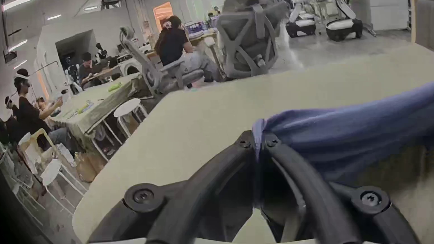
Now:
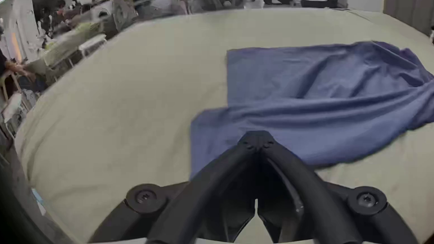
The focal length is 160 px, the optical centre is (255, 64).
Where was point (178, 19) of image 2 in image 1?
[216, 91]
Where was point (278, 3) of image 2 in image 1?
[304, 35]
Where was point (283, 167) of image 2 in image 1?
on the gripper
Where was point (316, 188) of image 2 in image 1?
on the gripper
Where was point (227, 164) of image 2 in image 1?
on the gripper
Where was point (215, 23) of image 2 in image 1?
[259, 104]
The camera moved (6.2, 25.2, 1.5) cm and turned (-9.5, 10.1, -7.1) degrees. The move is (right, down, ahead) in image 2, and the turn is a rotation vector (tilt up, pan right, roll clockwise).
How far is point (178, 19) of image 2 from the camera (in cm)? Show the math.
In image 1: (216, 91)
Lens distortion: too large to triangulate
Depth ≈ 90.7 cm
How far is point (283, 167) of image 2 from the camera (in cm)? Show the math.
In image 1: it moves with the camera, so can't triangulate
Depth ≈ 7.5 cm
